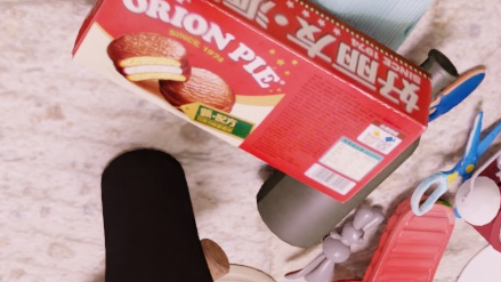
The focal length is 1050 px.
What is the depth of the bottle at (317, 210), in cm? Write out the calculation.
Edge pixels: (271, 231), (451, 63)
Real span ≈ 20.9 cm
Span in pixels = √((451 - 271)² + (231 - 63)²) = 246 px
Depth = focal length × real span / span in pixels = 1050 × 20.9 / 246 = 89.2 cm
